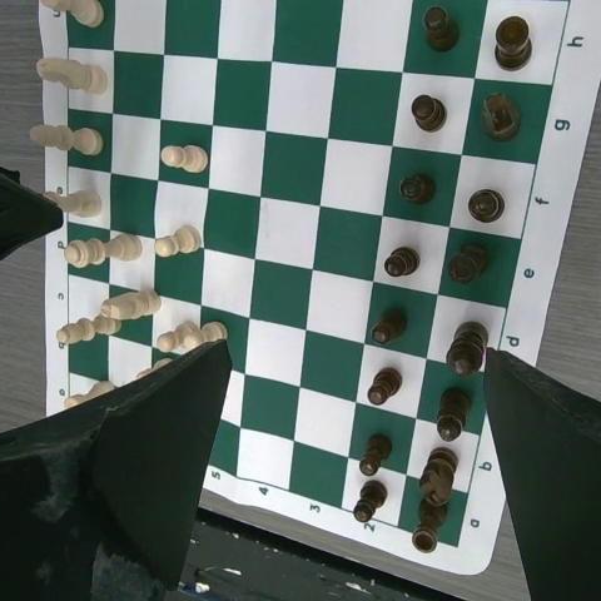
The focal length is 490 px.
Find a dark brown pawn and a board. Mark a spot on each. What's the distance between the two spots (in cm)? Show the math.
Dark brown pawn: pixel (373, 493), depth ≈ 28.9 cm
Board: pixel (294, 93), depth ≈ 27.0 cm
Offset in the image plane ≈ 23.3 cm
Depth offset = 28.9 - 27.0 = 1.9 cm
Total distance = √(offset in the image plane² + depth offset²) = √(23.3² + 1.9²) = 23.4 cm
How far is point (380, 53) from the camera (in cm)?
25.2
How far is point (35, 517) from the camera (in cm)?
6.3
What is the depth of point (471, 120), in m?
0.24
